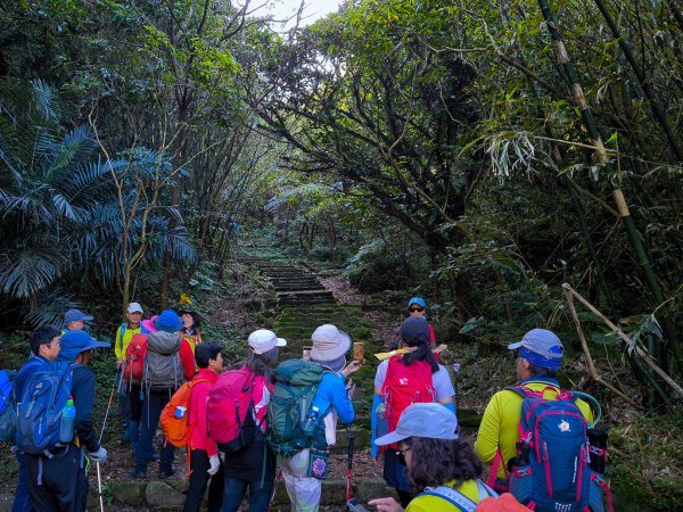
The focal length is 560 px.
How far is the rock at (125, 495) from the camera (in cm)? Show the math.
Edges: (110, 491), (145, 491)
Real size ≈ 31.8 cm
Apparent size = 145 − 110 = 35 px
Distance from the camera = focal length × real size / apparent size = 560 × 31.8 / 35 = 508.8 cm
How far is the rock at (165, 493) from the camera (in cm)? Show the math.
Edges: (144, 496), (185, 496)
Real size ≈ 36.5 cm
Apparent size = 185 − 144 = 41 px
Distance from the camera = focal length × real size / apparent size = 560 × 36.5 / 41 = 498.5 cm
